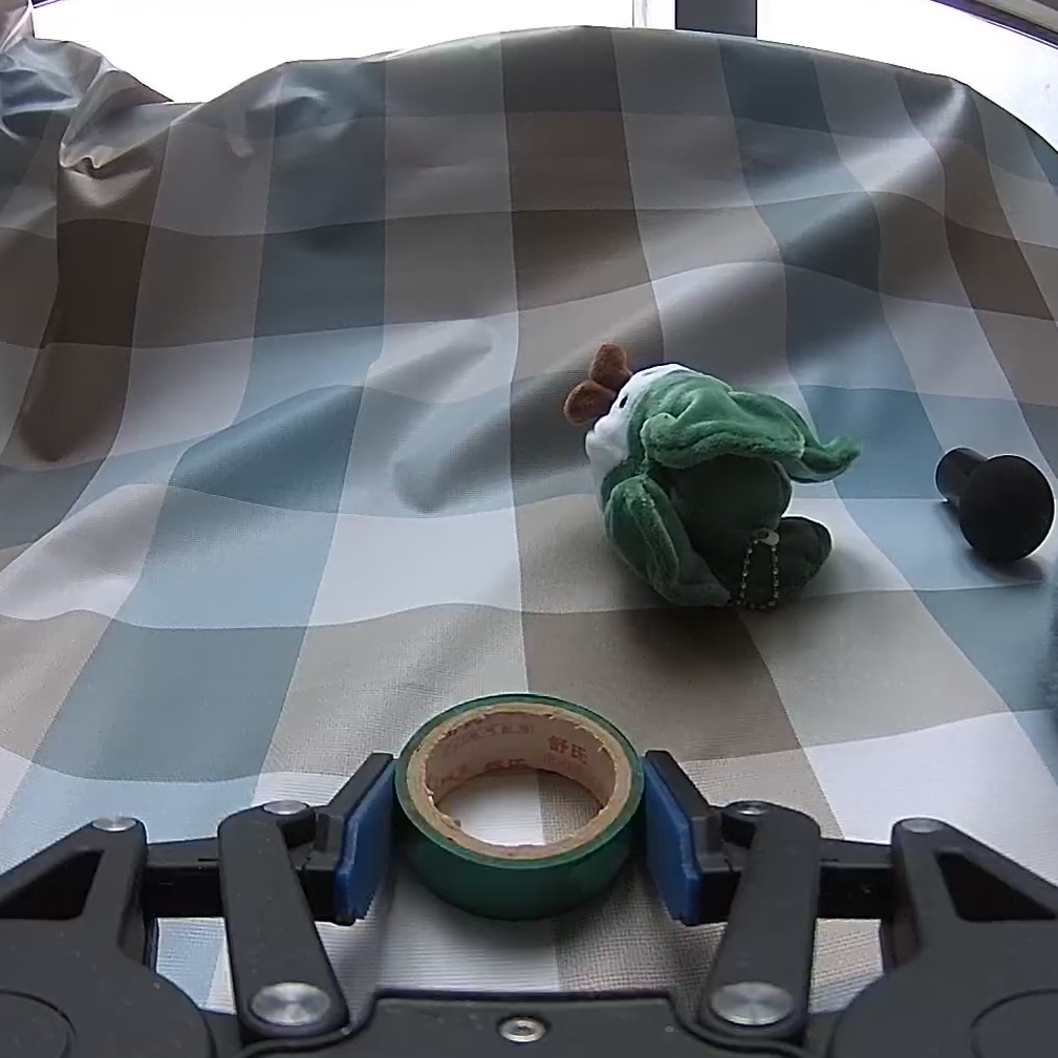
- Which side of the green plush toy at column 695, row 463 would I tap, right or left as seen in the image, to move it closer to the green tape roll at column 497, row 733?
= right
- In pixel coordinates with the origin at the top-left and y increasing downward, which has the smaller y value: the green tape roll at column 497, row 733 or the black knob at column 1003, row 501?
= the black knob
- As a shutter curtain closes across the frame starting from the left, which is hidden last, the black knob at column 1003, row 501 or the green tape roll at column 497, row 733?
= the black knob
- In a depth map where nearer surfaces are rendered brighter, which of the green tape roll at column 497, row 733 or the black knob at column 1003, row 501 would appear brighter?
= the green tape roll
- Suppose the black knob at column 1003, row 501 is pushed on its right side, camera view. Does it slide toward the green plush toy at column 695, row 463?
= yes
